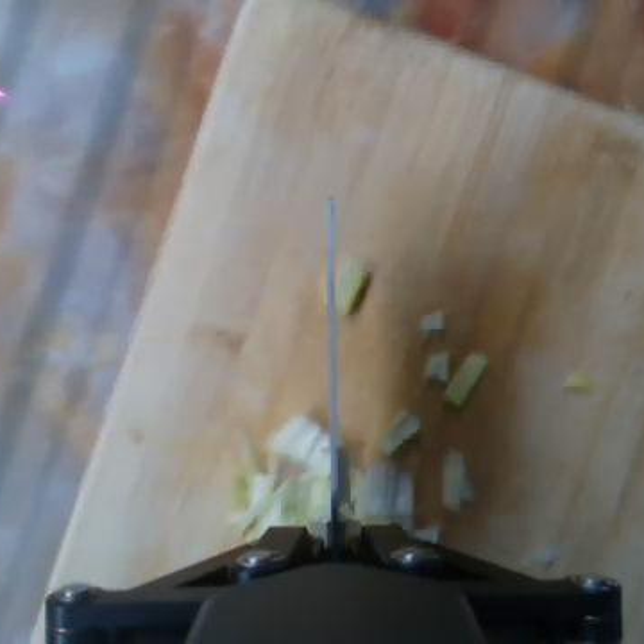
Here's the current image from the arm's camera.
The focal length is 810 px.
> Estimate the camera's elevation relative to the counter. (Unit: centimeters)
31.8 centimetres
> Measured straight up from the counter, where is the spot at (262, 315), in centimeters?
1.8 centimetres
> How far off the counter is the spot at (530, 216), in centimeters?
1.7 centimetres
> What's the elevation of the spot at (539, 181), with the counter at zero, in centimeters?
1.8 centimetres
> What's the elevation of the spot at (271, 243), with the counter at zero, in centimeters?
1.8 centimetres
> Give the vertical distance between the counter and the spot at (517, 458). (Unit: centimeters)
1.7 centimetres
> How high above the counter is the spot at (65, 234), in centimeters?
0.0 centimetres
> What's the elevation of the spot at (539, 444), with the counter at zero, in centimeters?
1.7 centimetres
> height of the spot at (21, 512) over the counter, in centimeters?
0.0 centimetres
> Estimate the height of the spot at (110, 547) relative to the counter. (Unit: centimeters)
1.8 centimetres
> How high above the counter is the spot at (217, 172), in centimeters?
1.9 centimetres
